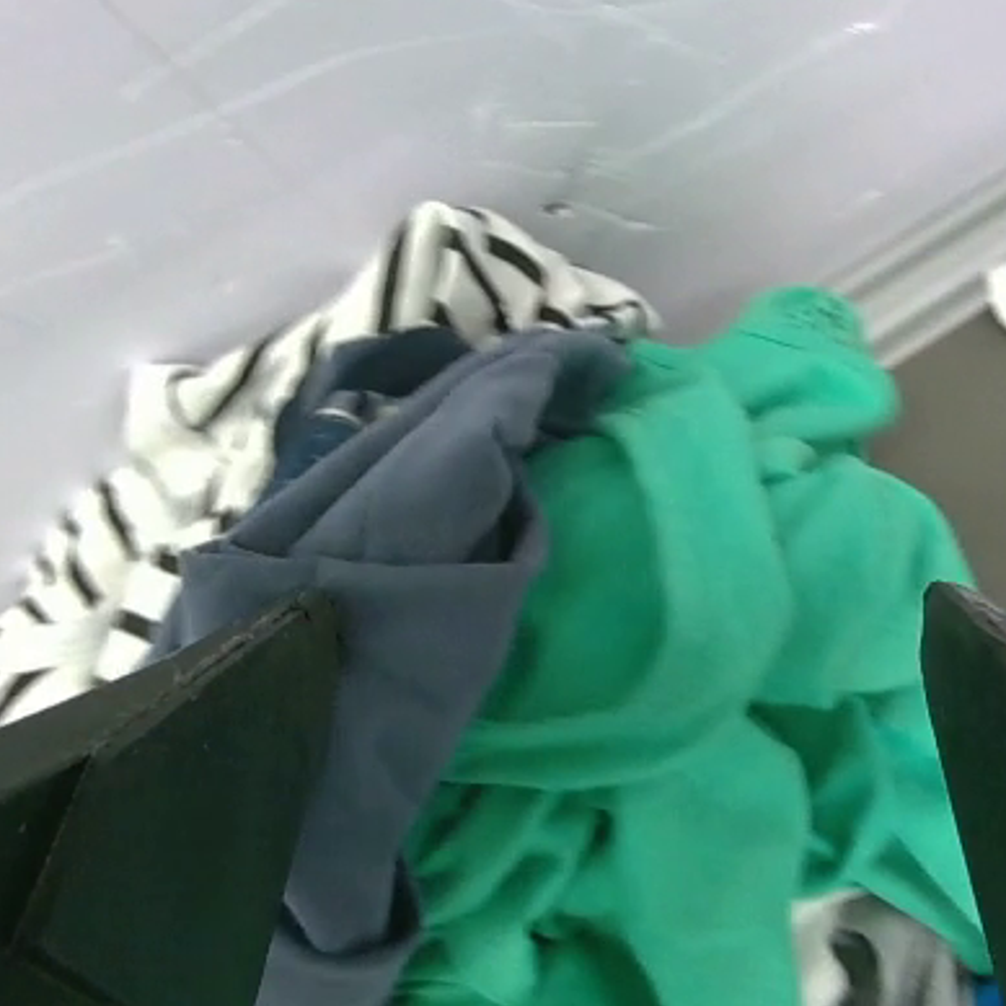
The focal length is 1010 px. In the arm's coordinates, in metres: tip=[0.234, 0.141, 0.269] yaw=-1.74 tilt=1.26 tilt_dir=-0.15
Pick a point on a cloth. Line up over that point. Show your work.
Cloth: pixel (459, 270)
Where the gripper would land: (641, 667)
Error right in the image ≈ -0.052 m
Error up in the image ≈ 0.121 m
Image right, in the arm's axes = (cos(yaw), sin(yaw)) = (cos(-1.74), sin(-1.74)) = (-0.168, -0.986)
Image up, in the arm's axes = (-sin(yaw), cos(yaw)) = (0.986, -0.168)
Move = error right * image right + error up * image up = -0.052 * (-0.168, -0.986) + 0.121 * (0.986, -0.168) = (0.128, 0.031) m
Target = tip + move = (0.234, 0.141) + (0.128, 0.031) = (0.362, 0.172) m
Distance to move = sqrt(0.128^2 + 0.031^2) = 0.132 m
Already lined up (within 0.02 m)? 0.132 >= 0.02, so no
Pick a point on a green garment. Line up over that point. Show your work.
Green garment: pixel (699, 748)
Where the gripper would land: (641, 667)
Error right in the image ≈ 0.010 m
Error up in the image ≈ -0.013 m
Image right, in the arm's axes = (cos(yaw), sin(yaw)) = (cos(-1.74), sin(-1.74)) = (-0.168, -0.986)
Image up, in the arm's axes = (-sin(yaw), cos(yaw)) = (0.986, -0.168)
Move = error right * image right + error up * image up = 0.010 * (-0.168, -0.986) + (-0.013) * (0.986, -0.168) = (-0.014, -0.008) m
Target = tip + move = (0.234, 0.141) + (-0.014, -0.008) = (0.220, 0.133) m
Distance to move = sqrt((-0.014)^2 + (-0.008)^2) = 0.016 m
Already lined up (within 0.02 m)? 0.016 < 0.02, so yes
